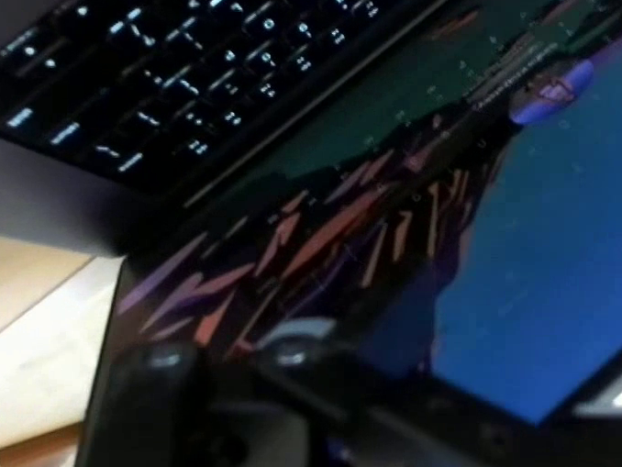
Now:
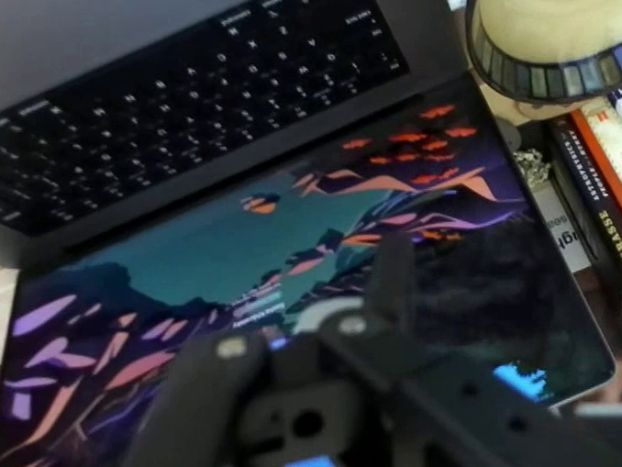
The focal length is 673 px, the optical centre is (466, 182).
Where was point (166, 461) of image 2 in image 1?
on the gripper
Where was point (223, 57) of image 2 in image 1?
out of view
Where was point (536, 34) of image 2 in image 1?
out of view
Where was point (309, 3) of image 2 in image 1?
out of view
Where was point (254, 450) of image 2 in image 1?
on the gripper
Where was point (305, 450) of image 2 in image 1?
on the gripper
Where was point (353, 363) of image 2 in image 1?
on the gripper
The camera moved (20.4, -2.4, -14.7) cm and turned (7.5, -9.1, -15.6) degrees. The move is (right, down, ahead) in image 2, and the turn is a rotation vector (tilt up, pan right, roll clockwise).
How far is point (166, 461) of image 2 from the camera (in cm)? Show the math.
Match in image 1: it moves with the camera, so can't triangulate
Estimated depth: about 8.4 cm
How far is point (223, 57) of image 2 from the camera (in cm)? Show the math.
Match in image 1: out of view, so can't triangulate
Estimated depth: about 38.1 cm
